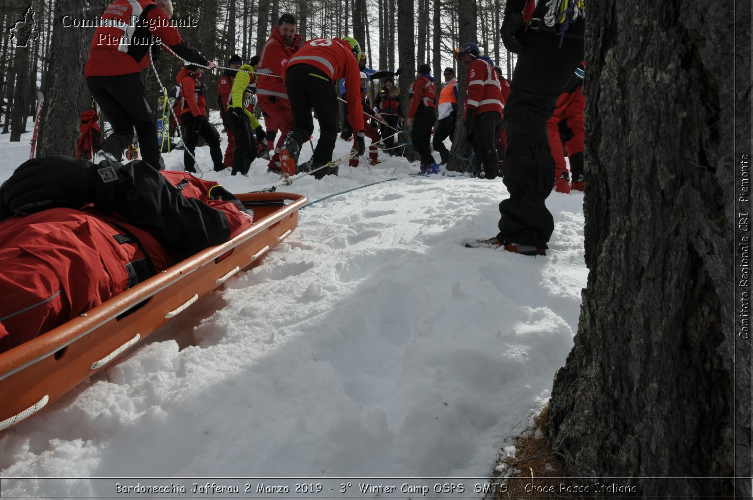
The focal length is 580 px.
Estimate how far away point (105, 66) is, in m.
4.219
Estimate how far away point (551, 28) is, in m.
2.842
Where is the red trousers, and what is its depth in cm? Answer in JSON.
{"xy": [566, 129], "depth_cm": 467.2}
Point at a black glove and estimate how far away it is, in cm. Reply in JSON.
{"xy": [513, 29], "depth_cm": 290.8}
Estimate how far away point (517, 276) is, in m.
2.822
